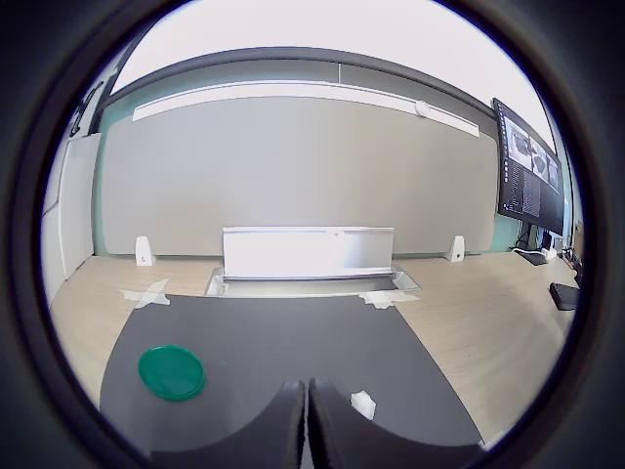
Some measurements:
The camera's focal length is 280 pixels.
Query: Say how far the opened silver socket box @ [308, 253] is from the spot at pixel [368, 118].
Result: About 269 mm.
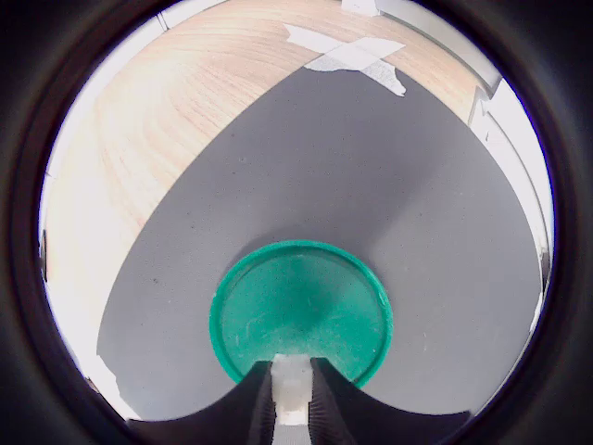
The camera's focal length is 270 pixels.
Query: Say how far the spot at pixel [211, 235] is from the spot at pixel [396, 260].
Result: About 91 mm.
